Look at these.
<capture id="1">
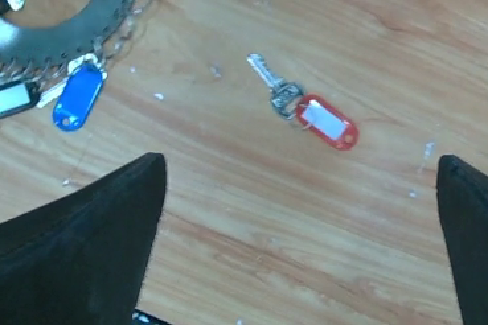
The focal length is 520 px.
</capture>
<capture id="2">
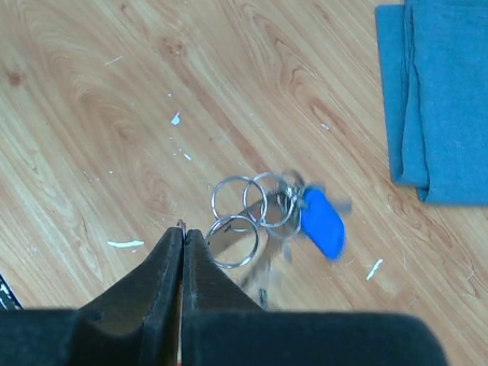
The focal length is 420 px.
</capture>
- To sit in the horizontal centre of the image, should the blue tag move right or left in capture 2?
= left
